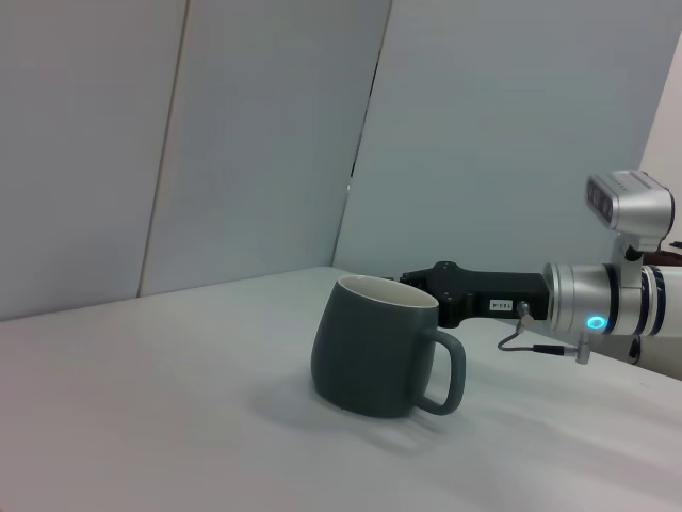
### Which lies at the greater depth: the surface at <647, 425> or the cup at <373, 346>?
Farther: the surface at <647, 425>

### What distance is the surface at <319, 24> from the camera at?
I'd estimate 77.0 centimetres.

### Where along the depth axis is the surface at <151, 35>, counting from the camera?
The surface at <151, 35> sits about 55.2 centimetres away.

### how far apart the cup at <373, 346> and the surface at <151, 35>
Roughly 32.1 centimetres in a straight line.

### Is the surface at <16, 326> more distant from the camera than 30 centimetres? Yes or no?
Yes.

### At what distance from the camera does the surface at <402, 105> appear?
Looks like 95.3 centimetres.

